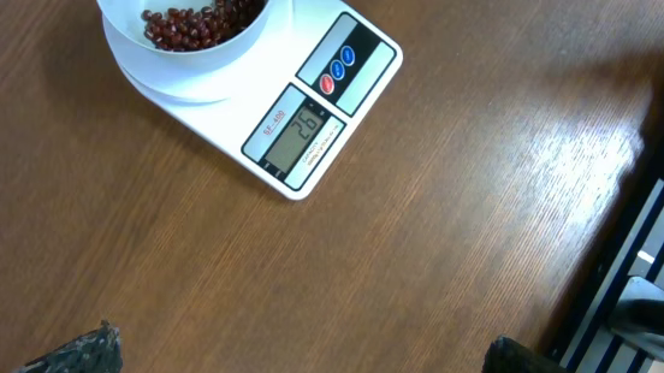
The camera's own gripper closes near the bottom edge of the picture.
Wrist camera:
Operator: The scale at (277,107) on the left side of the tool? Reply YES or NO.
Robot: YES
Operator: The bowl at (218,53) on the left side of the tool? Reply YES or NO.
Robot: YES
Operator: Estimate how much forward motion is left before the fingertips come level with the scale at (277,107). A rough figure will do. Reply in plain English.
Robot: The remaining forward travel before the fingers are even with the scale at (277,107) is 24 centimeters.
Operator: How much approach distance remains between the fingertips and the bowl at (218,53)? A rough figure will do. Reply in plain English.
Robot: To be level with the bowl at (218,53), the gripper must still advance 20 centimeters.
